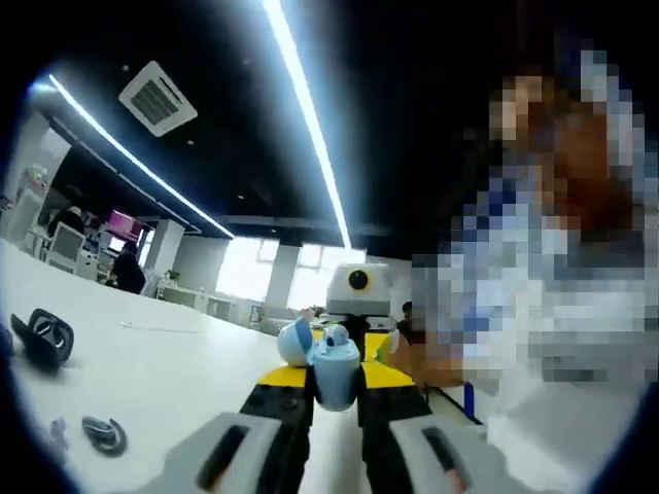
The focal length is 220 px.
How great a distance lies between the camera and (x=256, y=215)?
4.276m

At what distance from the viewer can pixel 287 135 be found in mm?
2189

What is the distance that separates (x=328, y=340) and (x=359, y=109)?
2.285 m

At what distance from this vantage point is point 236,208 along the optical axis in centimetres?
403.2

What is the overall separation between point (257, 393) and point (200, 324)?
802mm

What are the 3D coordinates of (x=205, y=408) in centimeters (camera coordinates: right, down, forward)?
(-15.1, 17.3, 17.8)

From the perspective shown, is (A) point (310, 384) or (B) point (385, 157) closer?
(A) point (310, 384)

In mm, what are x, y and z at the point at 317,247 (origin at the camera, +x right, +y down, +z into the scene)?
(-392, -315, 5130)

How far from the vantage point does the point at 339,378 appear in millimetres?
96

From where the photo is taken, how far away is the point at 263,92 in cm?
155.8

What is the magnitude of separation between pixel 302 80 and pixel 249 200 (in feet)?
9.119

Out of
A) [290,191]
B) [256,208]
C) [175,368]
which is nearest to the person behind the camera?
[175,368]

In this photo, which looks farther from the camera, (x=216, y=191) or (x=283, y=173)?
(x=216, y=191)

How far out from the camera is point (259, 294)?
4.675 metres

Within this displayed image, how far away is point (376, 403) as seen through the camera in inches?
2.79

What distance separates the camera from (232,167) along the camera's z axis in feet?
9.117

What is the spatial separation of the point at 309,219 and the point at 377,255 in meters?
1.798
